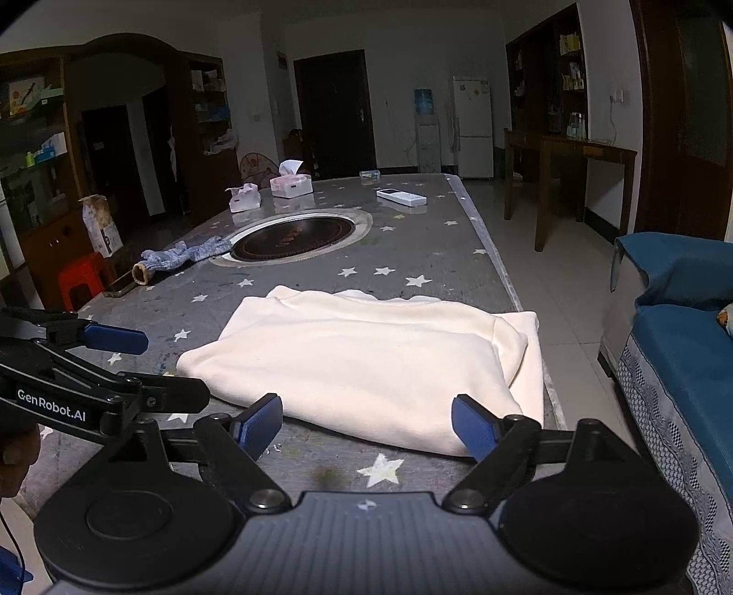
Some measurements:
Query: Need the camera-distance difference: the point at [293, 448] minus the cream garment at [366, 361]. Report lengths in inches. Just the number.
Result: -1.3
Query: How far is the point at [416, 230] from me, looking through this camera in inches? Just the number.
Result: 21.9
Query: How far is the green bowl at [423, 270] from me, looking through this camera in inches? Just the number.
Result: Not in this picture.
